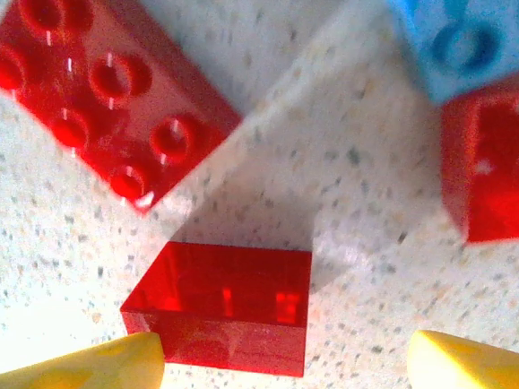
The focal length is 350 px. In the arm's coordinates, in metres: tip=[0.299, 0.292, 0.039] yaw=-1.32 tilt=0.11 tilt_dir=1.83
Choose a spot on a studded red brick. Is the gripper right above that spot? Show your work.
Studded red brick: at (99, 90)
Spot straight below the gripper: (284, 349)
Error right in the image ≈ -0.037 m
Error up in the image ≈ 0.065 m
Image right, in the arm's axes = (cos(yaw), sin(yaw)) = (cos(-1.32), sin(-1.32)) = (0.248, -0.969)
Image up, in the arm's axes = (-sin(yaw), cos(yaw)) = (0.969, 0.248)
Move = error right × image right + error up × image up = -0.037 × (0.248, -0.969) + 0.065 × (0.969, 0.248) = (0.054, 0.052) m
Target = tip + move = (0.299, 0.292) + (0.054, 0.052) = (0.353, 0.344) m
Length of the move = √(0.054² + 0.052²) = 0.075 m
Lined up (within 0.02 m)? 0.075 ≥ 0.02, so no
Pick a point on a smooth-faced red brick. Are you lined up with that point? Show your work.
Smooth-faced red brick: at (220, 306)
Spot straight below the gripper: (284, 349)
Error right in the image ≈ -0.016 m
Error up in the image ≈ 0.012 m
Image right, in the arm's axes = (cos(yaw), sin(yaw)) = (cos(-1.32), sin(-1.32)) = (0.248, -0.969)
Image up, in the arm's axes = (-sin(yaw), cos(yaw)) = (0.969, 0.248)
Move = error right × image right + error up × image up = -0.016 × (0.248, -0.969) + 0.012 × (0.969, 0.248) = (0.008, 0.018) m
Target = tip + move = (0.299, 0.292) + (0.008, 0.018) = (0.307, 0.310) m
Length of the move = √(0.008² + 0.018²) = 0.01970 m
Lined up (within 0.02 m)? 0.01970 < 0.02, so yes
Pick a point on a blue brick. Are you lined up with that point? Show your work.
Blue brick: at (475, 40)
Spot straight below the gripper: (284, 349)
Error right in the image ≈ 0.034 m
Error up in the image ≈ 0.073 m
Image right, in the arm's axes = (cos(yaw), sin(yaw)) = (cos(-1.32), sin(-1.32)) = (0.248, -0.969)
Image up, in the arm's axes = (-sin(yaw), cos(yaw)) = (0.969, 0.248)
Move = error right × image right + error up × image up = 0.034 × (0.248, -0.969) + 0.073 × (0.969, 0.248) = (0.079, -0.015) m
Target = tip + move = (0.299, 0.292) + (0.079, -0.015) = (0.378, 0.277) m
Length of the move = √(0.079² + (-0.015)²) = 0.080 m
Lined up (within 0.02 m)? 0.080 ≥ 0.02, so no
